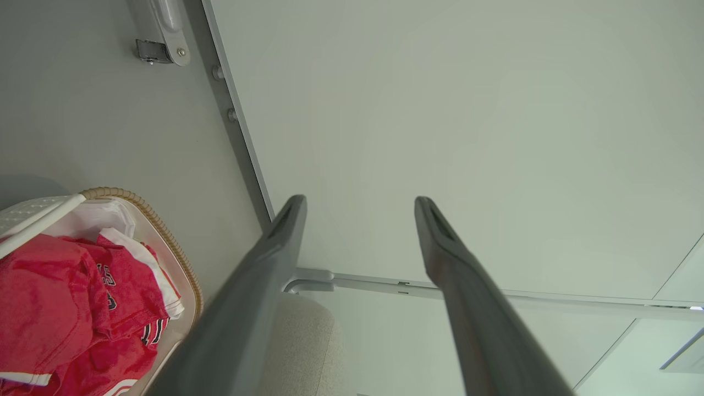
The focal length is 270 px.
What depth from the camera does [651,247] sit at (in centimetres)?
63.2

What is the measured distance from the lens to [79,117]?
0.389 meters

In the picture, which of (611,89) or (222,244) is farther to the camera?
(222,244)

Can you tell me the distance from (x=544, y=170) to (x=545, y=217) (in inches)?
5.59

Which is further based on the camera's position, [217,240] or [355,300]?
[355,300]

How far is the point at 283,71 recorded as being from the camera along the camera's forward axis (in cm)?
58.8

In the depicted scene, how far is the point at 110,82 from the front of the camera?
16.94 inches

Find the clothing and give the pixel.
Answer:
(49, 308)

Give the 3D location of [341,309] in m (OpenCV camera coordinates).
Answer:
(-0.046, 0.490, 1.078)

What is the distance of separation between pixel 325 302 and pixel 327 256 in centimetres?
27.9

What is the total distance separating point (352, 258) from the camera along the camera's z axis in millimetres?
897

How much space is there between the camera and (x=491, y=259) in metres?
0.787

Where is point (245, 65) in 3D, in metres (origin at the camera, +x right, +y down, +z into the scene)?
(-0.244, -0.277, 0.596)

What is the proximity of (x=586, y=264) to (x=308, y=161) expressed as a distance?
2.666ft

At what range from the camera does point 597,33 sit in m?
0.433

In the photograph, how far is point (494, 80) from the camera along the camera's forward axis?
51.7 cm

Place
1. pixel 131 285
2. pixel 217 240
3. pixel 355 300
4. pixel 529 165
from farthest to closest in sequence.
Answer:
pixel 355 300 → pixel 217 240 → pixel 529 165 → pixel 131 285

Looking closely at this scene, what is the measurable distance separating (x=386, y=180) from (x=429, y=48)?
317 mm
